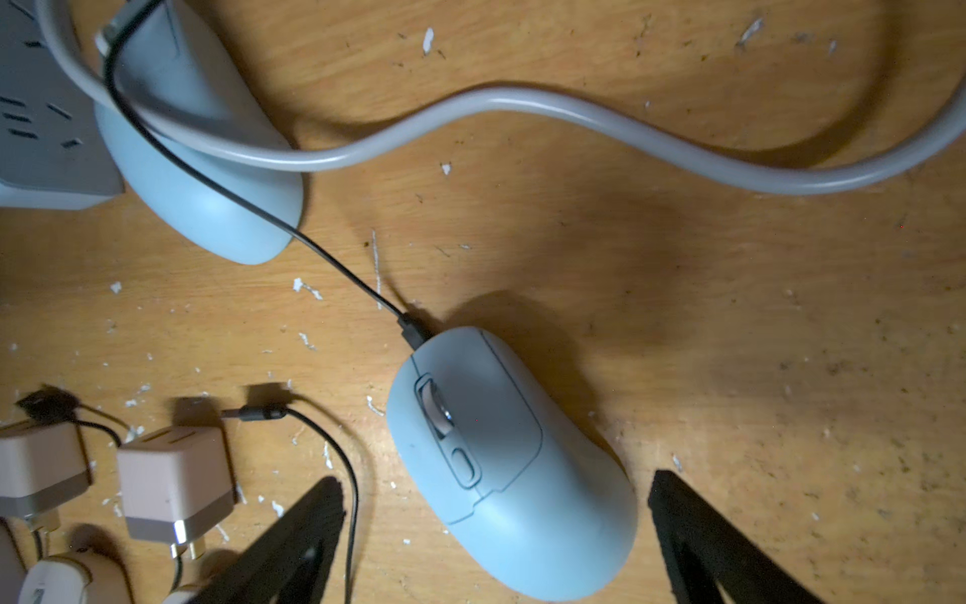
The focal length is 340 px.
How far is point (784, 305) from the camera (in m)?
0.113
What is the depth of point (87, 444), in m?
0.206
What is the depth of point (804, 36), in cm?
10.3
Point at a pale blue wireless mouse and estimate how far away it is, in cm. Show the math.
Pixel: (531, 496)
Endpoints: (406, 361), (610, 580)
Size in pixels = √((610 - 406)² + (580 - 361)²) = 299 px
Physical size ≈ 9.8 cm
Distance = focal length × physical size / size in pixels = 340 × 9.8 / 299 = 11.1 cm
